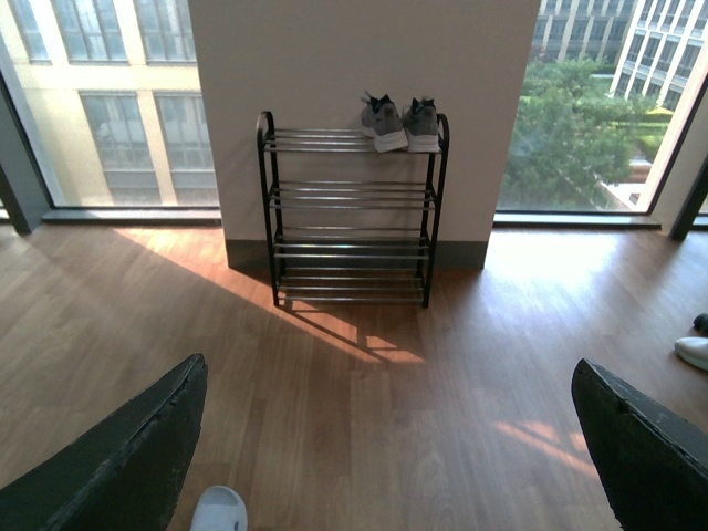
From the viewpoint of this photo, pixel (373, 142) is 1292 mm away.
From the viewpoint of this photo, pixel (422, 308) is 1299 mm away.
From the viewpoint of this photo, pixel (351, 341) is 1174 mm away.
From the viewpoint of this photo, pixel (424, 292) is 1320 mm away.
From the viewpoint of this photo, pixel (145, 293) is 1329 mm away.
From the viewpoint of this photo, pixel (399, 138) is 1143 mm away.
